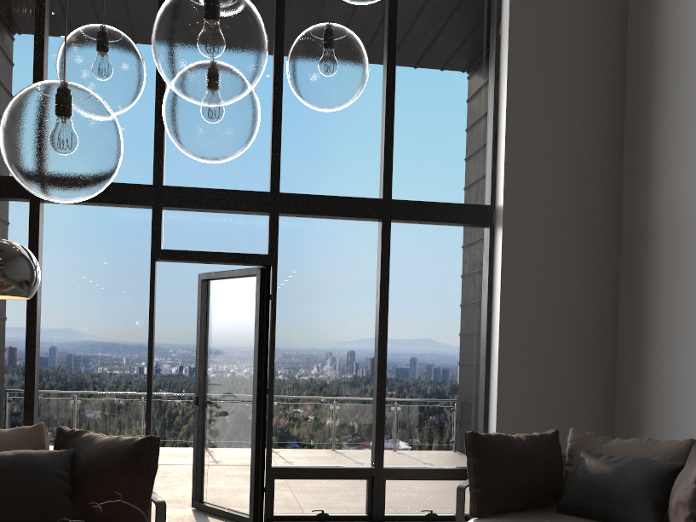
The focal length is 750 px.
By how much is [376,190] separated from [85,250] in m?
2.24

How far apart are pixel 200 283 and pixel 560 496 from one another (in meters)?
3.28

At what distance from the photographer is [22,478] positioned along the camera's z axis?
345 cm

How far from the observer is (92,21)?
567cm

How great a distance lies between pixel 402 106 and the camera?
6.02 meters

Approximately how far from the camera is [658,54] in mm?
5665

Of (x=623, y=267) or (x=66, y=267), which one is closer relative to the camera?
(x=66, y=267)

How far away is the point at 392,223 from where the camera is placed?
5893 millimetres

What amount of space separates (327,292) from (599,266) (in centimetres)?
210

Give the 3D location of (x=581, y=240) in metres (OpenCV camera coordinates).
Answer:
(1.79, -0.15, 5.87)

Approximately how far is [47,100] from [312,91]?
88 cm

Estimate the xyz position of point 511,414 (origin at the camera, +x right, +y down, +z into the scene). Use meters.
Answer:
(1.24, 1.16, 5.60)

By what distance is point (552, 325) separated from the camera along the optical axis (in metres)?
5.74

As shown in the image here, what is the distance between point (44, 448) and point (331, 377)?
7.71ft

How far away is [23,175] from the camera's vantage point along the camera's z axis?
1.46 m

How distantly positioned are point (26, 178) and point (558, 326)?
4.88 meters

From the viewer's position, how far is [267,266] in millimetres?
5662

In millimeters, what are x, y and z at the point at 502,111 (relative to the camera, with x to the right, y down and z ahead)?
(1173, -1128, 5954)

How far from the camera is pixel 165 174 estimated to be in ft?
18.5

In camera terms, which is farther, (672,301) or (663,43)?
(663,43)
